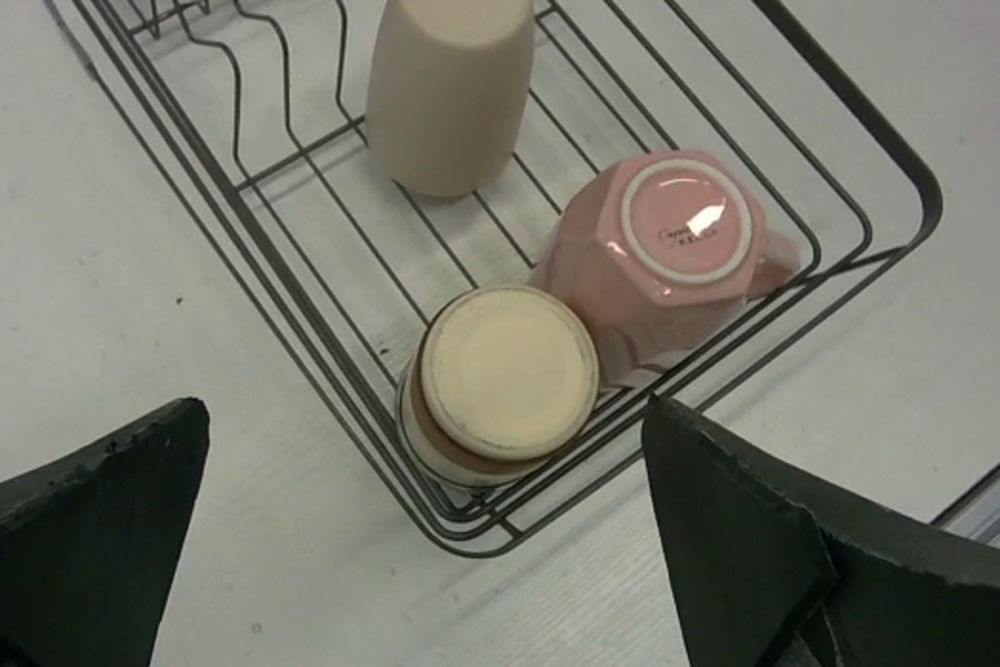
Operator: How far should the jaws open to grab the pink cup at pixel 661,248? [cm]
Robot: 7.5 cm.
Operator: How far does the camera sit from the pink cup at pixel 661,248? [cm]
Robot: 25.8 cm.
Operator: dist the pink cup at pixel 661,248 to the beige cup at pixel 454,40? [cm]
Robot: 11.0 cm.
